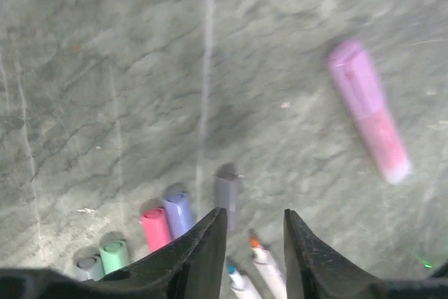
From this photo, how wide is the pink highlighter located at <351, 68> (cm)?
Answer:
Something like 2.1 cm.
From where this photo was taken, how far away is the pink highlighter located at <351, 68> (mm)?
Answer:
Estimated at 183 mm.
